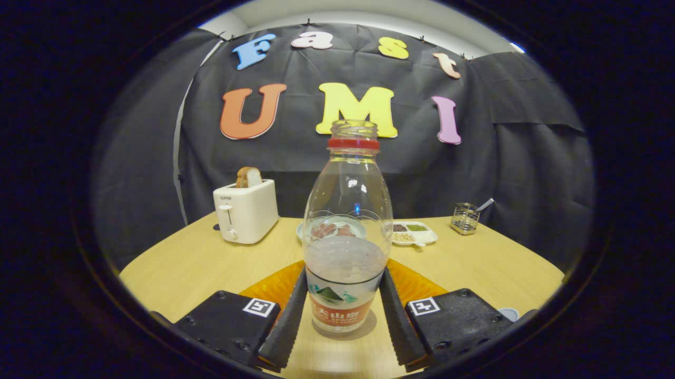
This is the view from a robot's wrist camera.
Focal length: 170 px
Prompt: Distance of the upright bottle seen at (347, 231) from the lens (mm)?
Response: 90 mm

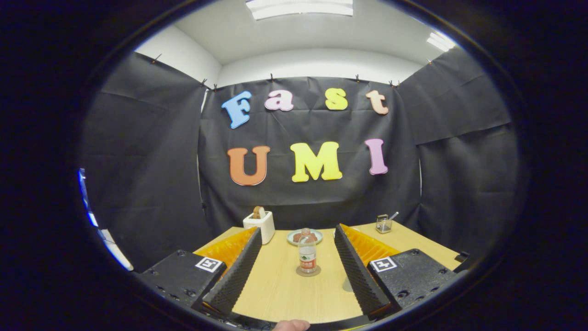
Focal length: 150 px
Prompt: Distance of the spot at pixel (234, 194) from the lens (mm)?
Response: 1014 mm

